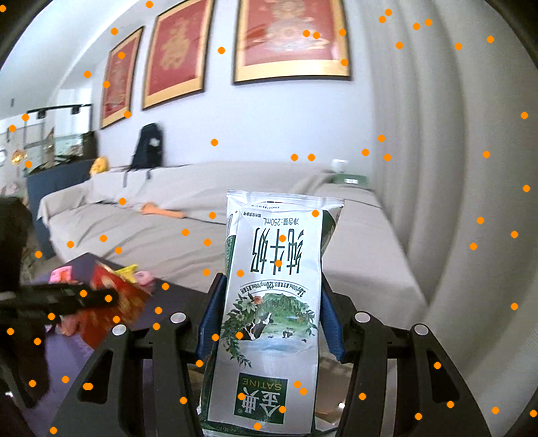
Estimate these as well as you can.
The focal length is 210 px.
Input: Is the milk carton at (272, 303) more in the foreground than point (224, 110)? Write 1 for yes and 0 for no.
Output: 1
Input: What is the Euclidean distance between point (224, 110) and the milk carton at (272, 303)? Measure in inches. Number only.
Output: 53
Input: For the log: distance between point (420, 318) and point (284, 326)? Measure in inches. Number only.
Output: 12
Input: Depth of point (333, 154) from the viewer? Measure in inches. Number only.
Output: 41
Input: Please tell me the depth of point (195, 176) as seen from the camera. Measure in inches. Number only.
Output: 43
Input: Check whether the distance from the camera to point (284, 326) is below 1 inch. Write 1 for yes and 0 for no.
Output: 0
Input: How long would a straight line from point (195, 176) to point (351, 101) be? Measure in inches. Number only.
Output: 38
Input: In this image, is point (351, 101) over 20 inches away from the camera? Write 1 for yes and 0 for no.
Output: 1
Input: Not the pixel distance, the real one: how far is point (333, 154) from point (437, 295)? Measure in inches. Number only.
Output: 38
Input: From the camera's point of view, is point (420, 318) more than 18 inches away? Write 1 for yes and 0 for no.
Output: 0
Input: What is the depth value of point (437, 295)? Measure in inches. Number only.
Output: 7
